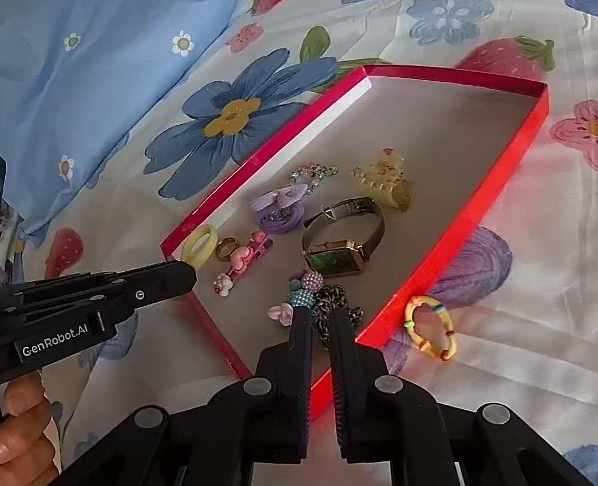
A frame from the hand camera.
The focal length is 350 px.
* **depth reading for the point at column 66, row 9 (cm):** 54
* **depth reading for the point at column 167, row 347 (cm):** 22
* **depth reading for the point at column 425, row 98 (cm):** 30
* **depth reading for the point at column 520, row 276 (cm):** 16
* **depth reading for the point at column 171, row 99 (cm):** 56
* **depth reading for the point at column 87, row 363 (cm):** 29
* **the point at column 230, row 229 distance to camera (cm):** 31
